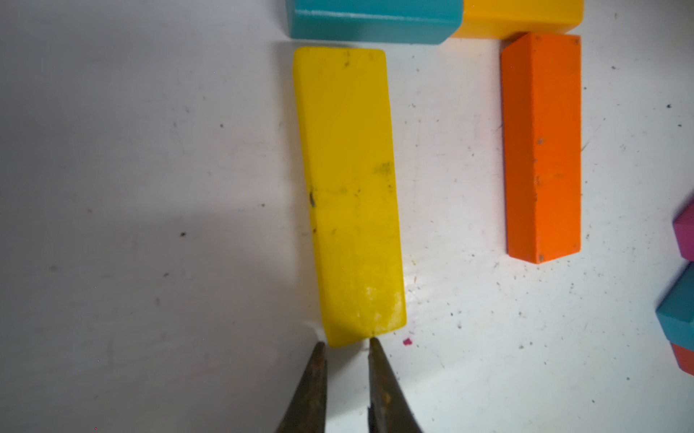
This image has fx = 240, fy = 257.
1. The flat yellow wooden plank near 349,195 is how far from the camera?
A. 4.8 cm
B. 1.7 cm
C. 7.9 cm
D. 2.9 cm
C
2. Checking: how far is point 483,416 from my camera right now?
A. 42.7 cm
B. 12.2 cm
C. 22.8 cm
B
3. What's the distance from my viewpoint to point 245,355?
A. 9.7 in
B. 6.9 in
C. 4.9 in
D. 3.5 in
D
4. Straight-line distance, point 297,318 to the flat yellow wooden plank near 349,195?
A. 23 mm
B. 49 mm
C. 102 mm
B
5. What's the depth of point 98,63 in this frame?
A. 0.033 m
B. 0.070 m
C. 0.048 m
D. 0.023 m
B
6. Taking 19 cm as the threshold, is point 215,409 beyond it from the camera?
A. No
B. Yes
A
